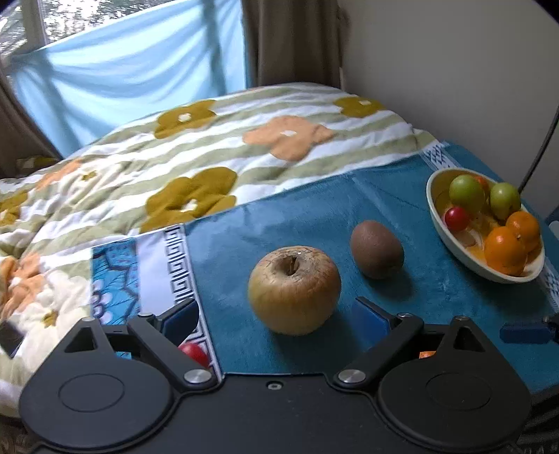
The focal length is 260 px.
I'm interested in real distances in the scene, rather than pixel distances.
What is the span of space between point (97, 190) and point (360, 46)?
4.342 ft

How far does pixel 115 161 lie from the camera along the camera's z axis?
2.560ft

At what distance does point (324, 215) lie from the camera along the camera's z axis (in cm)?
30.1

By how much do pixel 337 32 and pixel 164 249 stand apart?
4.684ft

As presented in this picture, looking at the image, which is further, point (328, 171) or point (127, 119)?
point (127, 119)

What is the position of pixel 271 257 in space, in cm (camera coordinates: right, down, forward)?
(-0.6, 2.3, 19.9)

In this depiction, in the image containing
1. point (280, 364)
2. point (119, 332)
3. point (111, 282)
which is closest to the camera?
point (119, 332)

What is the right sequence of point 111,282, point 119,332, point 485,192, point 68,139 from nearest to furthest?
point 119,332 → point 111,282 → point 485,192 → point 68,139

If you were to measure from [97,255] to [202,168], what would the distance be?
0.471 metres

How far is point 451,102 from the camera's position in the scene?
768 millimetres

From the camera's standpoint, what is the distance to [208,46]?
3.681 ft

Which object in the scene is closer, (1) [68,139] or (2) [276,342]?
(2) [276,342]

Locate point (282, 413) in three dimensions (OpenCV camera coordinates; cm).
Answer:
(0.1, 4.2, 4.8)

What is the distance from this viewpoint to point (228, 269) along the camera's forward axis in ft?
0.841

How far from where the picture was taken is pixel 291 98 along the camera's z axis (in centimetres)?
100.1

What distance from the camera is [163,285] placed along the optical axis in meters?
0.243

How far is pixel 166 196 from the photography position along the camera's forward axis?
63.7 centimetres

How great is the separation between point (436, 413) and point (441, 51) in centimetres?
113.1

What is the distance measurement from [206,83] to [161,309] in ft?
4.582

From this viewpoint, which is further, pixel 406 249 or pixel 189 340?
pixel 406 249

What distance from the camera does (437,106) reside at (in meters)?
0.837

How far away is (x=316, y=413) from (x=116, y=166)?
945 mm

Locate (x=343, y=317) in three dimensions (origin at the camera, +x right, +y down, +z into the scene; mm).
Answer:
(56, 79, 216)
